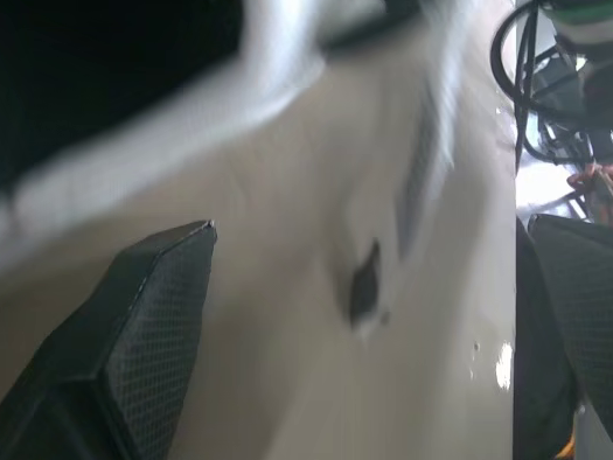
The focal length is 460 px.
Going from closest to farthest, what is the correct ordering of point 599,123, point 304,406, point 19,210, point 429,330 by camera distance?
point 19,210
point 304,406
point 429,330
point 599,123

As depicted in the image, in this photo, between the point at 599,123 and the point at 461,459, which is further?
the point at 599,123

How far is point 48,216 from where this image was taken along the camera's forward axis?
8.1cm

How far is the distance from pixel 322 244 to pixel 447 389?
2.54 inches

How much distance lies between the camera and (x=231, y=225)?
0.376 ft

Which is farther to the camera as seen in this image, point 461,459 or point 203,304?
point 461,459

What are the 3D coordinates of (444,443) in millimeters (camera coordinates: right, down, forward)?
(41, 64, 136)

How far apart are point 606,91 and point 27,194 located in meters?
0.278

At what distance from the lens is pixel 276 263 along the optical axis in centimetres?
12.0

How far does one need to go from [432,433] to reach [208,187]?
0.313ft

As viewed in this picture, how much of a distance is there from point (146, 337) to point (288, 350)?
49 mm

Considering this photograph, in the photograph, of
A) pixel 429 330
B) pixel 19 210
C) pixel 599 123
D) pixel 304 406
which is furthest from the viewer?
pixel 599 123

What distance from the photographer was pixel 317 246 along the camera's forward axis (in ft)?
0.438

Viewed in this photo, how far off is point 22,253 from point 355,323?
8.4cm

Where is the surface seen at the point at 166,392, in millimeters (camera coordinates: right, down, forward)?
(-22, 26, 74)

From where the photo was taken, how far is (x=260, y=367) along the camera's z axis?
0.340ft

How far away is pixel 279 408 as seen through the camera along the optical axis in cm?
10.2

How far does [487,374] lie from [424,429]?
5.3cm

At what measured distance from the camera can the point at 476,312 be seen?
0.188 meters

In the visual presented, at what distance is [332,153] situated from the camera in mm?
157

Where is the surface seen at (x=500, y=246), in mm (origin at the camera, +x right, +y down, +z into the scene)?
(103, 9, 237)

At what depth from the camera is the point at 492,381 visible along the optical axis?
6.76 inches
